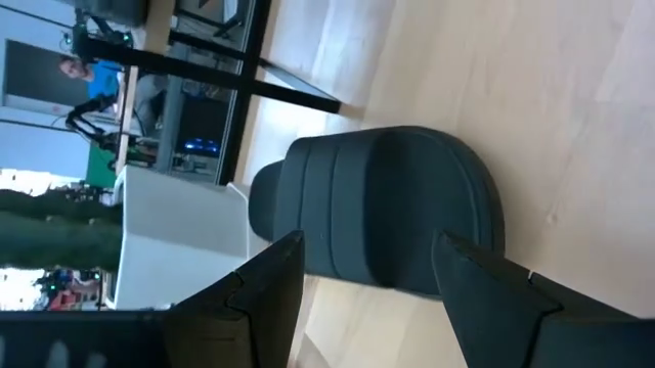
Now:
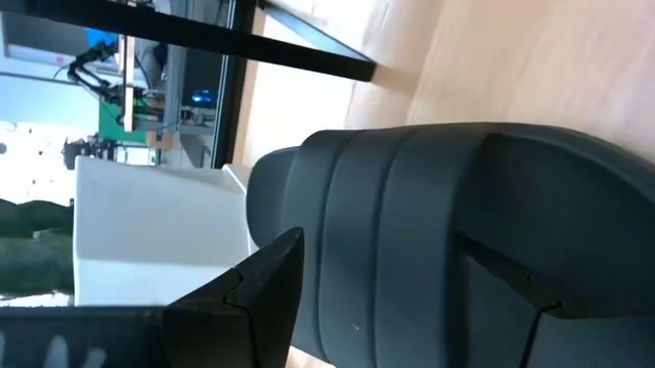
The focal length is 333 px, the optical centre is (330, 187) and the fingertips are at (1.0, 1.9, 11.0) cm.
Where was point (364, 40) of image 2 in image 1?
[334, 87]
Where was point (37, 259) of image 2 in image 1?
[89, 242]
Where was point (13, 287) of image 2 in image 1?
[69, 262]
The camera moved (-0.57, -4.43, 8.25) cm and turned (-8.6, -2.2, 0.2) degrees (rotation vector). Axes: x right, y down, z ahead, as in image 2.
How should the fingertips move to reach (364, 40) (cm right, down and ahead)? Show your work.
Match in image 1: (334, 87)
Lens distortion: small
Corrected for the turn = (334, 87) rotated by (8.6, 2.2, -0.2) degrees = (347, 29)
Parallax in x = 347 − 364 = -17 px
Pixels from centre = 347 − 330 = 17 px
Depth = (focal length × move right − pixels from centre × move ahead) / parallax = (333 × (-0.57) − 17 × 8.25) / (-17) = (-189.81 − 140.25) / (-17) = -330.06 / (-17) = 19.4 cm
Right of the camera = (x − centre x) × depth / focal length = (364 − 330) × 19.4 / 333 = 2.0 cm
Down from the camera = (y − centre y) × depth / focal length = (40 − 187) × 19.4 / 333 = -8.6 cm
From the fingertips = (right, down, depth) − fingertips = (2.0, -8.6, 19.4) − (1.0, 1.9, 11.0) = (1.0, -10.5, 8.4) cm
Would the fingertips close on that exact spot? no
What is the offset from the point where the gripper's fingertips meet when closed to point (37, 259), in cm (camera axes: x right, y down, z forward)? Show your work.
Match in image 1: (89, 242)
Lens distortion: small
Corrected for the turn = (89, 242) rotated by (8.6, 2.2, -0.2) degrees = (111, 192)
Parallax in x = 111 − 37 = 74 px
Pixels from centre = 111 − 330 = -219 px
Depth = (focal length × move right − pixels from centre × move ahead) / parallax = (333 × (-0.57) − (-219) × 8.25) / 74 = (-189.81 − (-1806.75)) / 74 = 1616.94 / 74 = 21.9 cm
Right of the camera ≈ -19.6 cm
Down from the camera ≈ 4.8 cm
From the fingertips = (right, down, depth) − fingertips = (-19.6, 4.8, 21.9) − (1.0, 1.9, 11.0) = (-20.6, 2.9, 10.9) cm
Would the fingertips close on that exact spot? no
